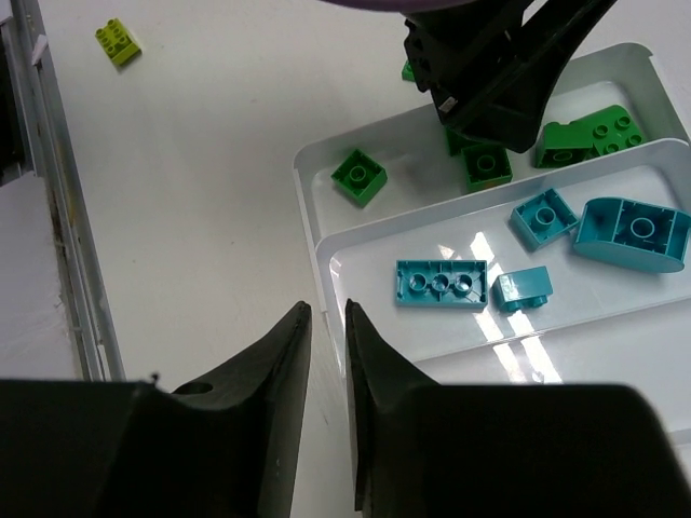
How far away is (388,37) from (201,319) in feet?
1.018

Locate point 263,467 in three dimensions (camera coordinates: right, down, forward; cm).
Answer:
(-1.2, 3.0, 6.3)

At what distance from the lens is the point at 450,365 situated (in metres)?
0.308

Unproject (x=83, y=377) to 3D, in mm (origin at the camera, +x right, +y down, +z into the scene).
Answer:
(-237, 101, 379)

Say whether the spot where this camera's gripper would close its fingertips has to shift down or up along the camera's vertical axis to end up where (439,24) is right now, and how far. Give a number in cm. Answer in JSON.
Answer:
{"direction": "up", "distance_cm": 13.5}

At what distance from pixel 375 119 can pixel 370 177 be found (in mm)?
64

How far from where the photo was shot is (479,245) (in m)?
0.323

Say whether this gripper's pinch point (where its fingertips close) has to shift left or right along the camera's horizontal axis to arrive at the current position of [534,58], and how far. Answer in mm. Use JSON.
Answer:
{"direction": "right", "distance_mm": 96}

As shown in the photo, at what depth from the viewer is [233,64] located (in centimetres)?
42.9

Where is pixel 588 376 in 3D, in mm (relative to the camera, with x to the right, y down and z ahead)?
(166, 76, 286)

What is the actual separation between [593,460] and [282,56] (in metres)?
0.453

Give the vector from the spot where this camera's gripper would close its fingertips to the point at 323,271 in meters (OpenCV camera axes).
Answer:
(-0.011, -0.012, 0.179)

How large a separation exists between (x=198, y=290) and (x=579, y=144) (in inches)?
12.78

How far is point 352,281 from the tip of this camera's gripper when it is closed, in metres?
0.190

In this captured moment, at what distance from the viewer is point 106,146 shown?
1.453 feet

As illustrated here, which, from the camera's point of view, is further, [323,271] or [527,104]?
[323,271]

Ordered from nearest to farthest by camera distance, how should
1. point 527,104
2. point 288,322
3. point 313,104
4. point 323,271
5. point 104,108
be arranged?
point 288,322, point 527,104, point 323,271, point 313,104, point 104,108

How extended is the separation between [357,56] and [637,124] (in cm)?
24.2

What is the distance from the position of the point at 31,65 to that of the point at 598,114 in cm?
61.1

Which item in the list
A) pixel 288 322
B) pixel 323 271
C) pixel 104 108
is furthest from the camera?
pixel 104 108

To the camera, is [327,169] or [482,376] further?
[327,169]

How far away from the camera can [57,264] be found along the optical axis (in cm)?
41.4

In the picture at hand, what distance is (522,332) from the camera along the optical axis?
302 millimetres

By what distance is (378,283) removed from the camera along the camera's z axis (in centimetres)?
33.4

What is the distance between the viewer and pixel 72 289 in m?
0.412

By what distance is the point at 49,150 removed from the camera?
1.518 feet

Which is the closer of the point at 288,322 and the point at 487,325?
the point at 288,322
